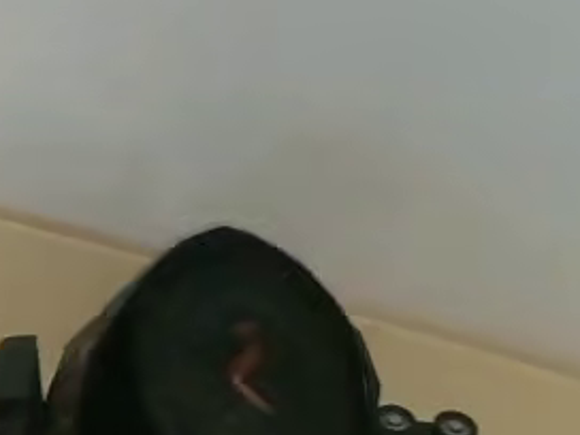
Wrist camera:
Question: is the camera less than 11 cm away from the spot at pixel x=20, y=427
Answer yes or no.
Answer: no

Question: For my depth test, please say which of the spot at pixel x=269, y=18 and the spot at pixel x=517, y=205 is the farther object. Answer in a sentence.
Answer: Between the spot at pixel x=269, y=18 and the spot at pixel x=517, y=205, the more distant from the lens is the spot at pixel x=517, y=205.

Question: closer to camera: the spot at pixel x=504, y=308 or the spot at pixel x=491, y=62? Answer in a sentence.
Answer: Of the spot at pixel x=504, y=308 and the spot at pixel x=491, y=62, nearest the camera position is the spot at pixel x=491, y=62.

